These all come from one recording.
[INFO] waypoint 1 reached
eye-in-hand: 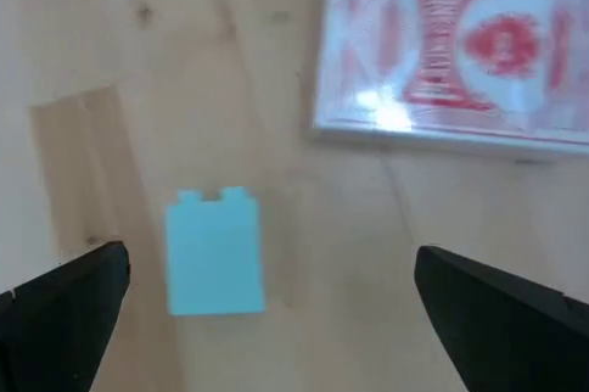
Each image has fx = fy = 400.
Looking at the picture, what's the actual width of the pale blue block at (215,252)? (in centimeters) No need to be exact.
3cm or so.
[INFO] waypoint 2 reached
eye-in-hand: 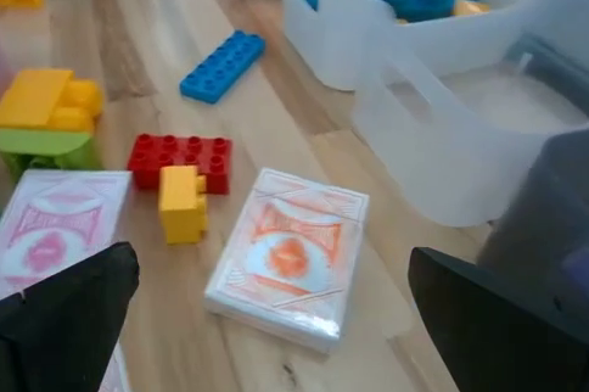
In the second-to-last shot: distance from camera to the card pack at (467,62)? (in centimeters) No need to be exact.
Roughly 13cm.
